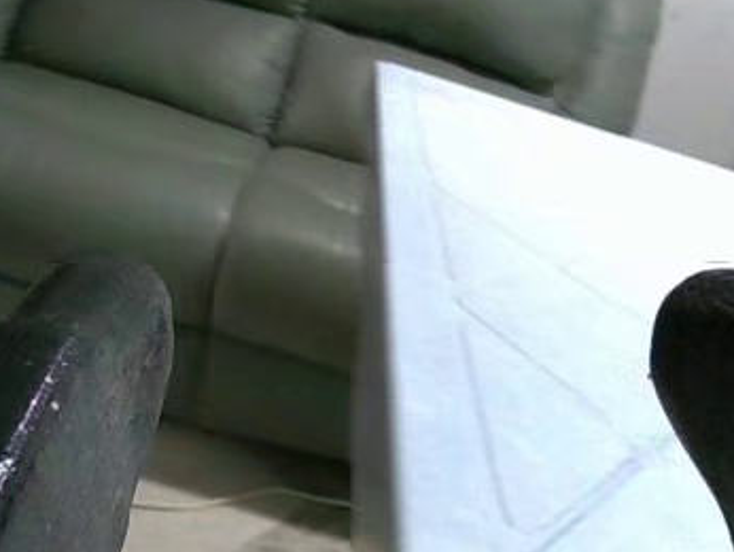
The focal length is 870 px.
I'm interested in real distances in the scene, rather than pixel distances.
pixel (569, 274) distance from pixel (85, 406)	16.9 inches
Euclidean distance pixel (590, 444) to pixel (75, 487)	10.5 inches
farther of pixel (245, 249) and pixel (442, 521)	pixel (245, 249)
farther of pixel (461, 253) and pixel (85, 406)	pixel (461, 253)
pixel (75, 487) depth from viewpoint	2.8 inches
